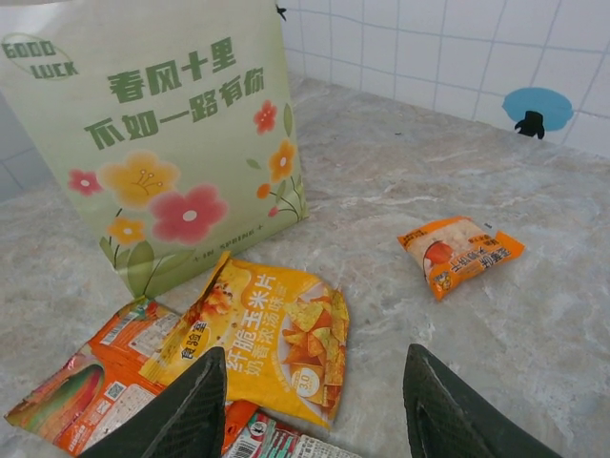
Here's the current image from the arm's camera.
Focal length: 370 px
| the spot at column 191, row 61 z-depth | 24.2 cm |
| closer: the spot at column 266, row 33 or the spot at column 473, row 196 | the spot at column 266, row 33 |
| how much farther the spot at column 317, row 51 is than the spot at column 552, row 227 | 34.2 cm |
